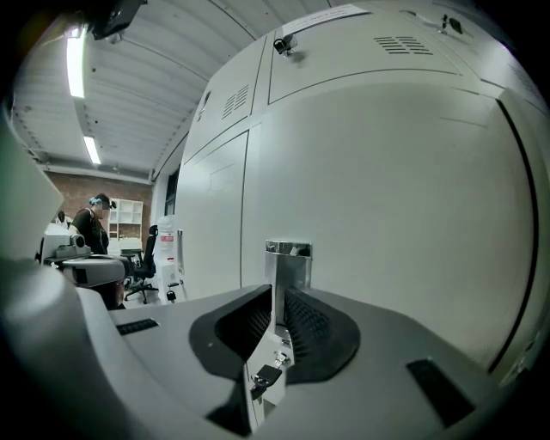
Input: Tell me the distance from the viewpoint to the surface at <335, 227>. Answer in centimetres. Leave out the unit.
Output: 9.3
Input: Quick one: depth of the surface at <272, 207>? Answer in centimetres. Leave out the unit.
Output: 12.6
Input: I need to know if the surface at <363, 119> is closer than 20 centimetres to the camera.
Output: yep
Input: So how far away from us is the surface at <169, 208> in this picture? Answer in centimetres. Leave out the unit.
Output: 284.0
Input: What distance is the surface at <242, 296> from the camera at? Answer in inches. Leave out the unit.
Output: 3.3
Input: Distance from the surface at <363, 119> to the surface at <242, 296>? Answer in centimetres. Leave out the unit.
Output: 17.0
